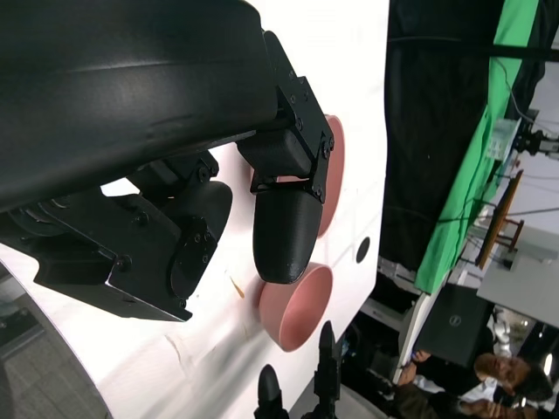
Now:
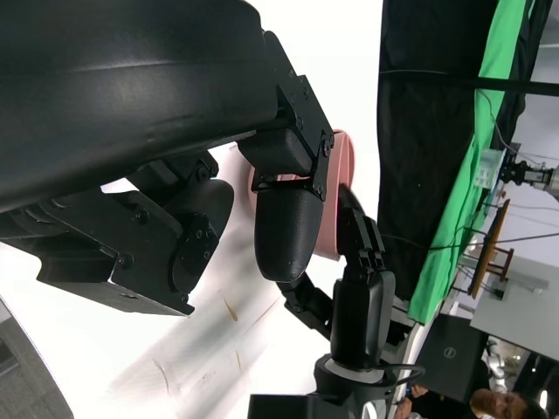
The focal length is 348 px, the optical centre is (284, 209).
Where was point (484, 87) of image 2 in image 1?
[499, 55]
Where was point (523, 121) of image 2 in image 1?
[543, 87]
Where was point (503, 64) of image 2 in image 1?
[521, 29]
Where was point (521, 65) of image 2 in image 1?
[543, 30]
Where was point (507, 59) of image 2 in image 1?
[525, 24]
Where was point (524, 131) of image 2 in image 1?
[544, 97]
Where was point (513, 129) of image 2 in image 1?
[530, 97]
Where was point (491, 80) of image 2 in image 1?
[507, 48]
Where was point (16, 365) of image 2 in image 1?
[42, 331]
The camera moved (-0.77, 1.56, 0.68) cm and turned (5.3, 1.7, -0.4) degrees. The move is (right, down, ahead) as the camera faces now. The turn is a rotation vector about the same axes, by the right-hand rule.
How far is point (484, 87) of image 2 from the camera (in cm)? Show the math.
In image 1: (499, 55)
Lens distortion: small
Corrected for the turn = (499, 55) rotated by (-5.3, -1.7, 0.4) degrees = (479, 96)
Parallax in y = 96 - 87 = 9 px, too small to triangulate
Depth ~ 77.4 cm
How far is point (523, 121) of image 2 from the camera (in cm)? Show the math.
In image 1: (543, 87)
Lens distortion: small
Corrected for the turn = (543, 87) rotated by (-5.3, -1.7, 0.4) degrees = (521, 126)
Parallax in y = 126 - 121 = 5 px, too small to triangulate
Depth ~ 167.8 cm
